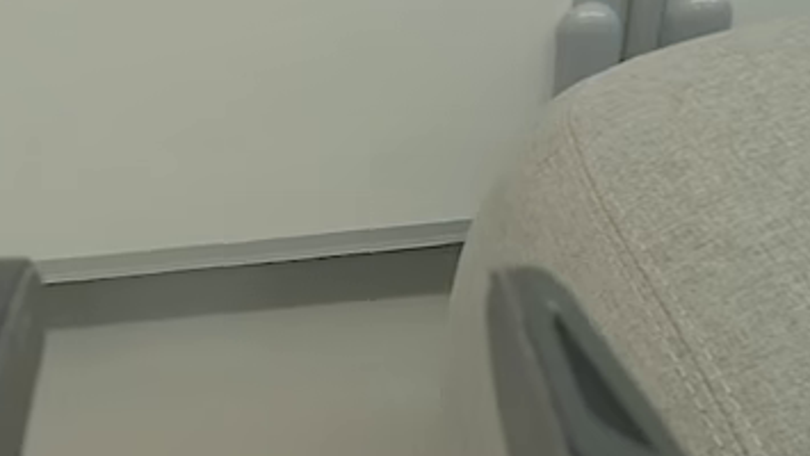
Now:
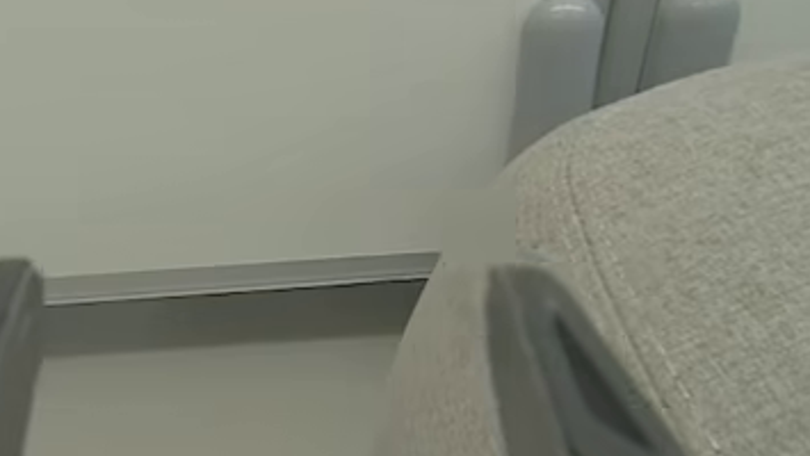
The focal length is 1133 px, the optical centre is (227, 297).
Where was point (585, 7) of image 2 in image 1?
[606, 13]
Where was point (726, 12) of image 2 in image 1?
[721, 13]
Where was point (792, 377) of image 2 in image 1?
[682, 212]
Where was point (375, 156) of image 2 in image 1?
[444, 135]
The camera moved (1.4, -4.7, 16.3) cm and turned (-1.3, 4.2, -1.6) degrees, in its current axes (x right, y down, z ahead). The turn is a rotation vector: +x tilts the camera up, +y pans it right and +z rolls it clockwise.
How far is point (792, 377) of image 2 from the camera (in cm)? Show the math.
Match in image 1: (682, 212)
Lens distortion: small
With the camera's turn undone = (682, 212) rotated by (1.3, -4.2, 1.6) degrees = (591, 200)
Parallax in x = 591 - 792 = -201 px
Pixels from centre = 591 - 227 = 364 px
Depth = (focal length × move right - pixels from centre × move ahead) / parallax = (1133 × 1.4 - 364 × 16.3) / (-201) = (1586.2 - 5933.2) / (-201) = -4347 / (-201) = 21.6 cm
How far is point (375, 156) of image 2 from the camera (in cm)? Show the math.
Match in image 1: (444, 135)
Lens distortion: small
With the camera's turn undone = (444, 135) rotated by (1.3, -4.2, 1.6) degrees = (364, 116)
Parallax in y = 116 - 156 = -40 px
Pixels from centre = 116 - 297 = -181 px
Depth = (focal length × move down - pixels from centre × move ahead) / parallax = (1133 × (-4.7) - (-181) × 16.3) / (-40) = (-5325.1 - (-2950.3)) / (-40) = -2374.8 / (-40) = 59.4 cm
